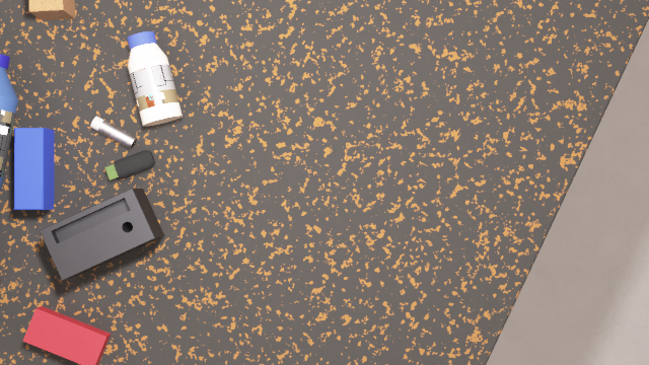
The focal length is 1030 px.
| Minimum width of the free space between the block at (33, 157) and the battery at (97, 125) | 4cm |
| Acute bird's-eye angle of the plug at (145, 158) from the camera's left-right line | 21 degrees |
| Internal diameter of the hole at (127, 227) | 1cm |
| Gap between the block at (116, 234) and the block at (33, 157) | 2cm |
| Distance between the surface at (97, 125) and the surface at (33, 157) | 8cm |
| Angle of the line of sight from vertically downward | 1 degree |
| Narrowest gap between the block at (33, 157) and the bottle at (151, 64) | 10cm |
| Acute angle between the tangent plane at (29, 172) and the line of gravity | 90 degrees |
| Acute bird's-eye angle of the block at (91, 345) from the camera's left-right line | 22 degrees |
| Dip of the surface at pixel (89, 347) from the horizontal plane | 0 degrees |
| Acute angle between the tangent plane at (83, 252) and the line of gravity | 90 degrees |
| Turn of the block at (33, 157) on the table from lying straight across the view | 90 degrees |
